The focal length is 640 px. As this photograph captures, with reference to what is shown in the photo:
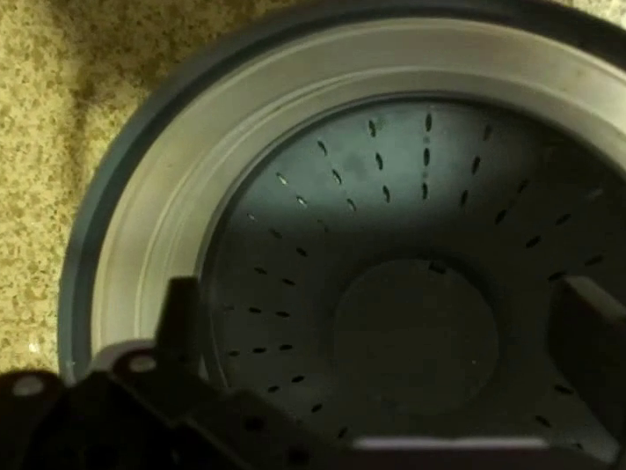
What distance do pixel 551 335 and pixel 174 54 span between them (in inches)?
9.69

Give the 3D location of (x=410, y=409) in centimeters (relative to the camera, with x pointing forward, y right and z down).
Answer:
(29.3, 4.3, 7.8)

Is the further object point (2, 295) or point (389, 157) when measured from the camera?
point (2, 295)

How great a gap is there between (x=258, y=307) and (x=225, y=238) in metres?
0.037

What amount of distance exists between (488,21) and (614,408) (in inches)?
5.87

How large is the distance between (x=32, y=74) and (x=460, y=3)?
25.2 cm

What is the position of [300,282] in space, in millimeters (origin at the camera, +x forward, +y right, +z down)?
(302, -6, 22)

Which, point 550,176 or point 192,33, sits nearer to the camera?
point 550,176

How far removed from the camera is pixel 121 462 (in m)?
0.113

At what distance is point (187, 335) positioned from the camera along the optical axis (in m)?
0.127

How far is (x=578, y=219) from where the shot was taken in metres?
0.264

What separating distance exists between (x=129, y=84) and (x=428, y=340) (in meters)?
0.205

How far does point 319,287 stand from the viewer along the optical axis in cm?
30.0

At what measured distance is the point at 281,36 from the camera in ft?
0.810

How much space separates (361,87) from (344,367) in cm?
12.7

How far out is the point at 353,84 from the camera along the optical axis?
26.4 centimetres

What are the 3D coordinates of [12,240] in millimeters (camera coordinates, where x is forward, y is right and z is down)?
(380, -183, 3)

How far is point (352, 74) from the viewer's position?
0.260 meters

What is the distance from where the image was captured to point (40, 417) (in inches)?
3.80

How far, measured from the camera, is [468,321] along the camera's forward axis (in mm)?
282
